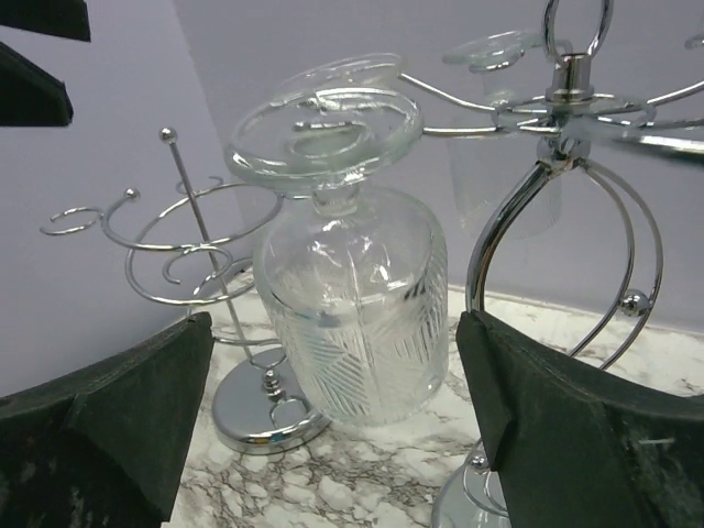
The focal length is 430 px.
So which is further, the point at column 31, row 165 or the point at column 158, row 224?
The point at column 158, row 224.

